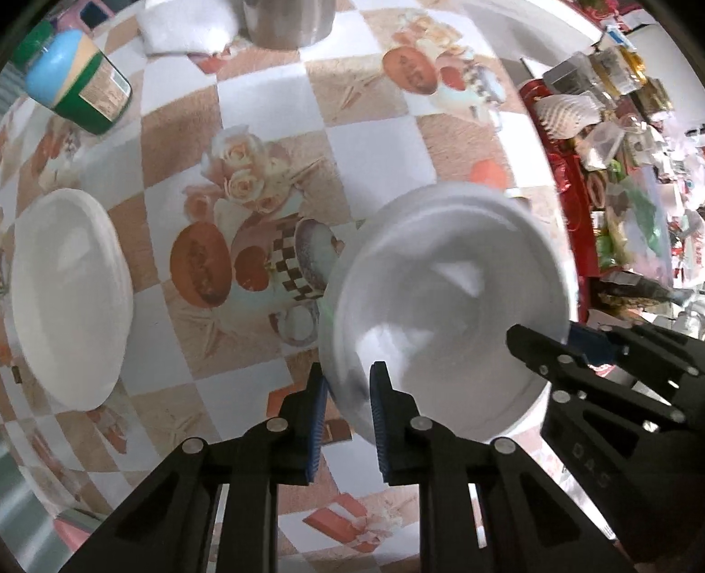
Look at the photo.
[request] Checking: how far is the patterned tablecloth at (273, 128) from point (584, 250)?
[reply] Around 55.7 cm.
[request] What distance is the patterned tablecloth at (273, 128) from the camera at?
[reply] Estimated at 14.9 cm.
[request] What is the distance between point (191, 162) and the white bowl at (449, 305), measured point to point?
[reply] Somewhere around 17.9 cm.
